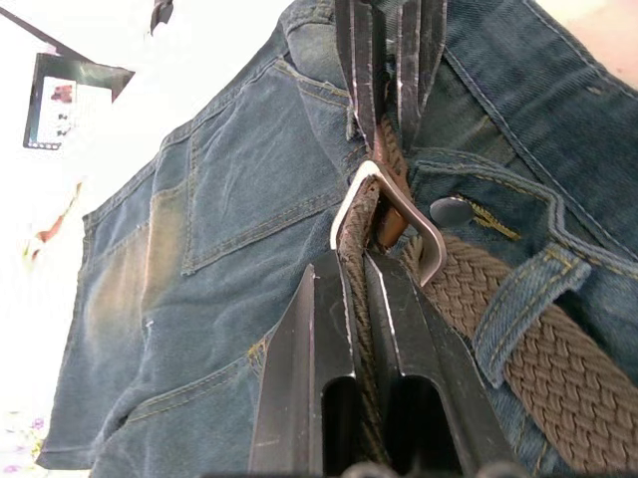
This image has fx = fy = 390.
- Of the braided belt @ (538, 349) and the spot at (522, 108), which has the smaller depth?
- The braided belt @ (538, 349).
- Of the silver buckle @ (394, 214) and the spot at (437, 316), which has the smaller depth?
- The spot at (437, 316).
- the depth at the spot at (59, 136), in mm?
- 703 mm.
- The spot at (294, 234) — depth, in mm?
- 238 mm.
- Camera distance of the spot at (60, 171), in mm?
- 549 mm.
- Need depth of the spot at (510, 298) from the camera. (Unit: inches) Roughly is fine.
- 5 in.
